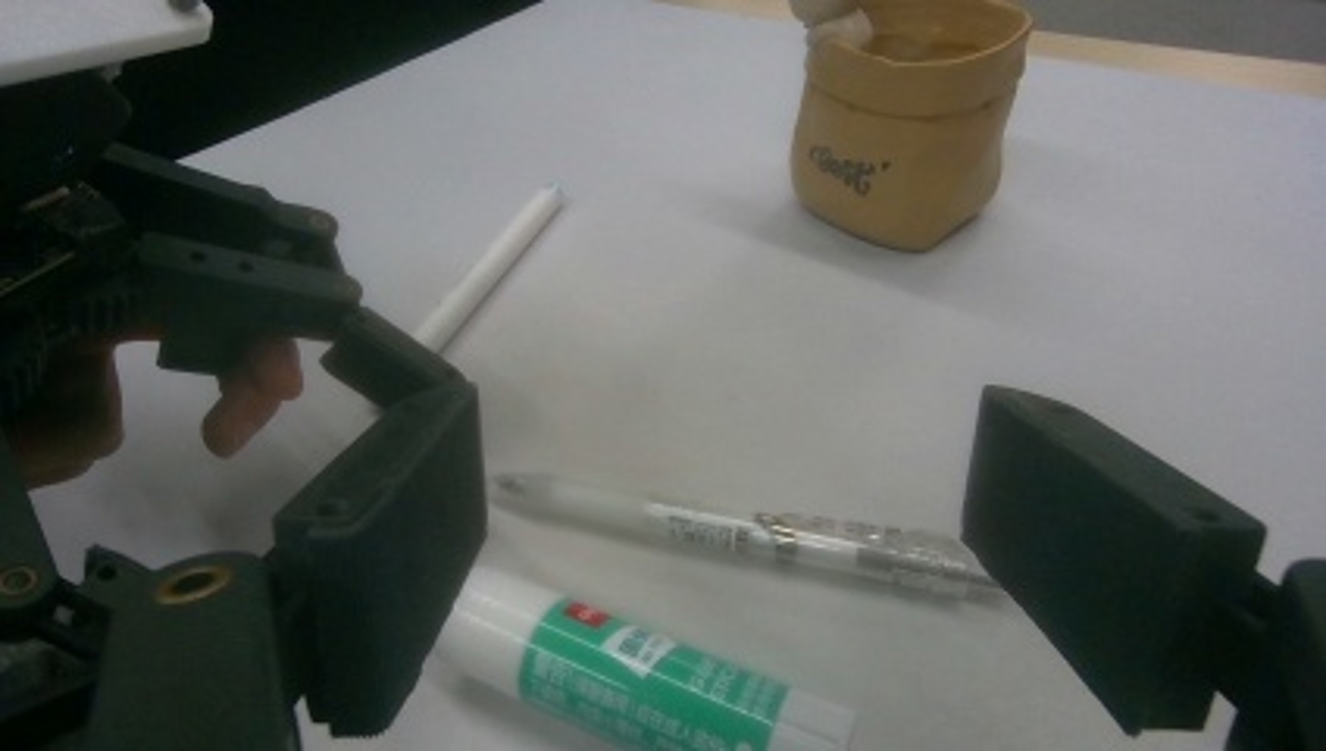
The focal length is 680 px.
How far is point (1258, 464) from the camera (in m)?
0.189
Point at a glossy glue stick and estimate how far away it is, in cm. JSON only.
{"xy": [661, 696], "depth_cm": 14.1}
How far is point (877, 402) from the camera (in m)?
0.223
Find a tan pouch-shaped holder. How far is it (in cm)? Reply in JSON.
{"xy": [908, 98], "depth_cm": 23.2}
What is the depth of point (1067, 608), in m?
0.080
